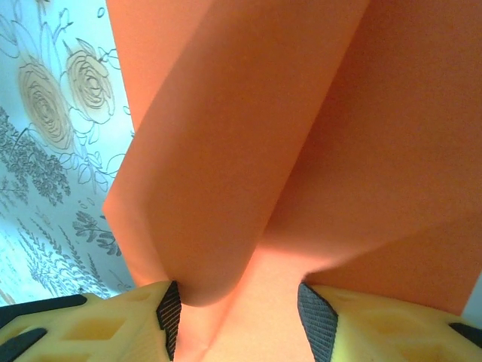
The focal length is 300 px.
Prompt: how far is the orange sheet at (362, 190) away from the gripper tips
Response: About 50 mm

